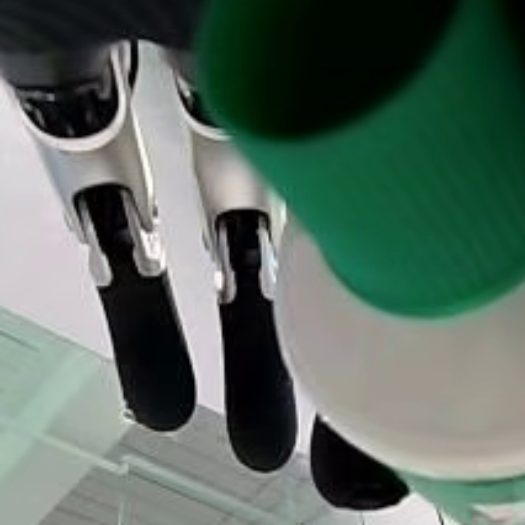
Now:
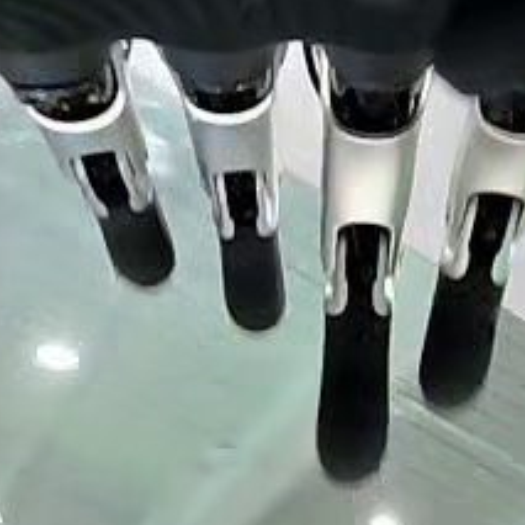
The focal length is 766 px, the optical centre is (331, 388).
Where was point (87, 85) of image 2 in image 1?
on the gripper
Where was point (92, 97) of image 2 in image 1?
on the gripper
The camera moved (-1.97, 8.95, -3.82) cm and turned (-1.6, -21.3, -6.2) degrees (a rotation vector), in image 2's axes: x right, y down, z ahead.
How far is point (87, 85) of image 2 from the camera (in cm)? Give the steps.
Match in image 1: it moves with the camera, so can't triangulate
Estimated depth ≈ 12.4 cm
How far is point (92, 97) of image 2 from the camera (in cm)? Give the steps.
Match in image 1: it moves with the camera, so can't triangulate
Estimated depth ≈ 13.0 cm
